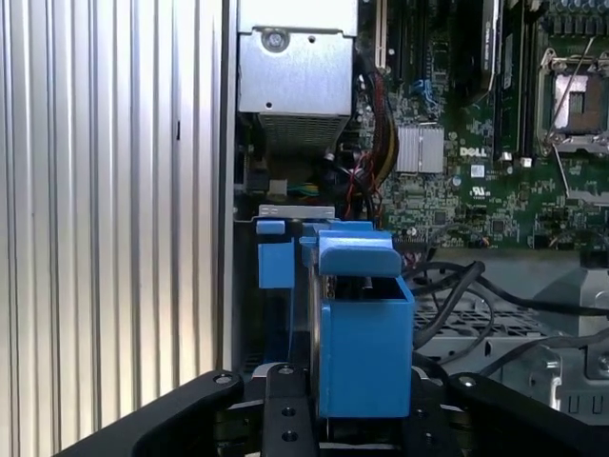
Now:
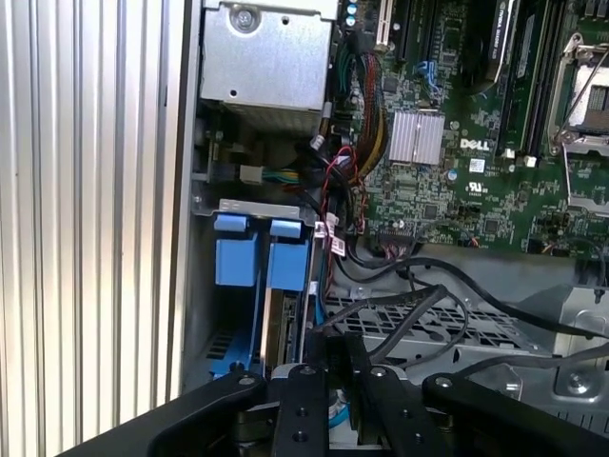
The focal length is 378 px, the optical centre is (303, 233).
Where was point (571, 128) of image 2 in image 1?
[557, 130]
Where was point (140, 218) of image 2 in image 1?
[158, 248]
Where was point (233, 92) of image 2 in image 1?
[269, 104]
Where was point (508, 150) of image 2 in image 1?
[505, 154]
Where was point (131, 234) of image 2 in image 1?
[150, 264]
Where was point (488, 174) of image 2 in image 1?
[489, 178]
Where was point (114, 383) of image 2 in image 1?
hidden
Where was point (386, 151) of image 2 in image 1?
[396, 162]
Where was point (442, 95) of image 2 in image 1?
[439, 109]
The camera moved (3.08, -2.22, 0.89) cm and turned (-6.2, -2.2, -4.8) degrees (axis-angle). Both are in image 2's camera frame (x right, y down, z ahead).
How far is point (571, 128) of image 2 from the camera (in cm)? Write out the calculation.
Same point in image 1: (557, 130)
Lens distortion: small
Without the rotation = (557, 130) rotated by (6.2, 2.2, 4.8) degrees = (598, 105)
Shift in x = 598 - 571 = 27 px
Pixels from centre = 598 - 303 = 295 px
Depth = (focal length × move right - pixels from centre × move ahead) / shift = (378 × 3.08 - 295 × 0.89) / 27 = (1164.24 - 262.55) / 27 = 901.69 / 27 = 33.4 cm
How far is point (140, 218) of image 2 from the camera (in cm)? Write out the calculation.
Same point in image 1: (158, 248)
Lens distortion: small
Without the rotation = (158, 248) rotated by (6.2, 2.2, 4.8) degrees = (175, 196)
Shift in x = 175 - 140 = 35 px
Pixels from centre = 175 - 303 = -128 px
Depth = (focal length × move right - pixels from centre × move ahead) / shift = (378 × 3.08 - (-128) × 0.89) / 35 = (1164.24 - (-113.92)) / 35 = 1278.16 / 35 = 36.5 cm
